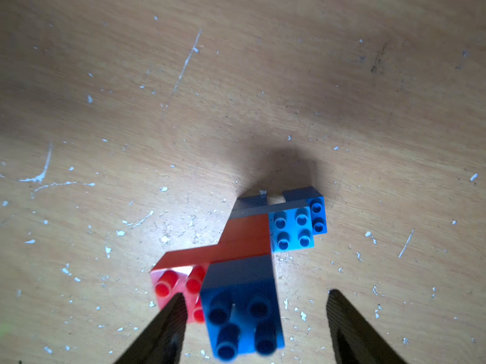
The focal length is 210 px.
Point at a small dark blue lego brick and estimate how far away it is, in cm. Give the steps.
Position in the image: (238, 293)
Opposite edges: (233, 260), (248, 353)
Size in pixels = √((248 - 233)² + (353 - 260)²) = 94 px
Real size ≈ 3.4 cm
Depth = focal length · real size / size in pixels = 210 · 3.4 / 94 = 7.6 cm
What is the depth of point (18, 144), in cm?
21.3
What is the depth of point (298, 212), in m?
0.16
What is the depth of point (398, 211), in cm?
21.1
